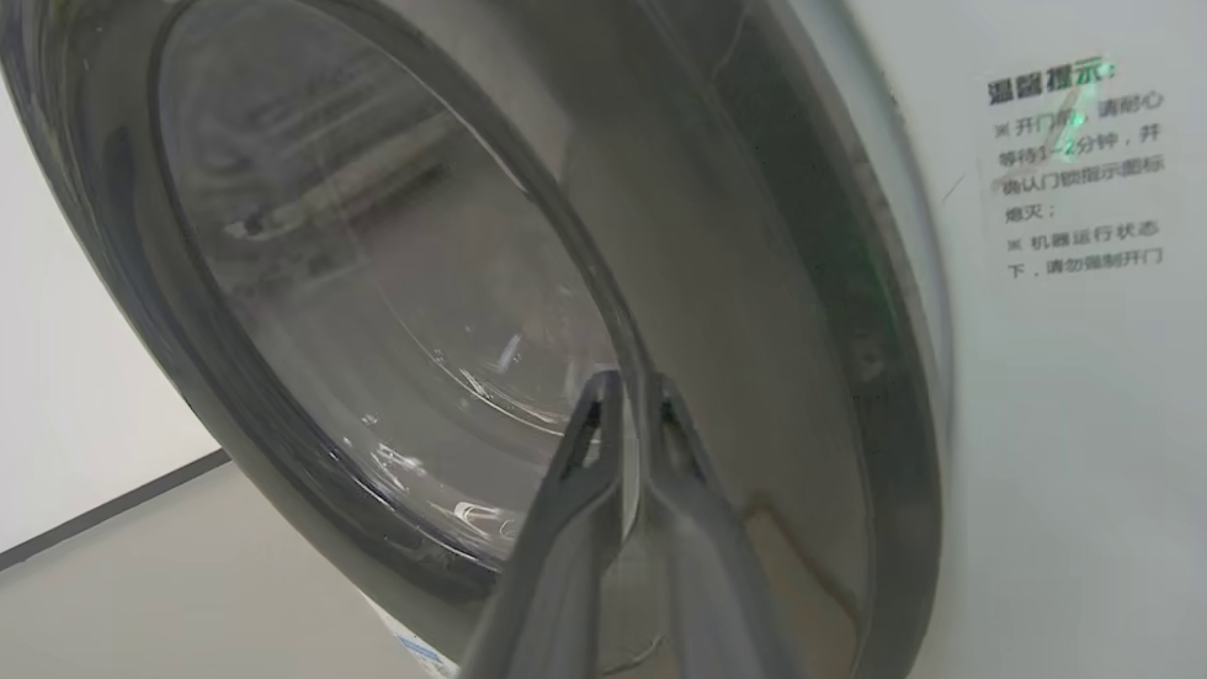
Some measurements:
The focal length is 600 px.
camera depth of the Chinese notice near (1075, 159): 10.1 cm
